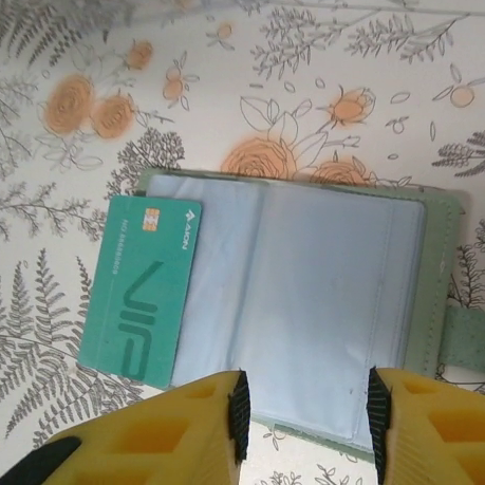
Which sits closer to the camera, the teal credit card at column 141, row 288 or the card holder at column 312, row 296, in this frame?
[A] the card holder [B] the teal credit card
[A] the card holder
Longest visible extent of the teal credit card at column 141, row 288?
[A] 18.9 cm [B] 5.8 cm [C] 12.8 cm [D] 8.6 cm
[D] 8.6 cm
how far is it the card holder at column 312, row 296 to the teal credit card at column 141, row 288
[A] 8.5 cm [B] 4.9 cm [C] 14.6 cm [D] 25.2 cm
[A] 8.5 cm
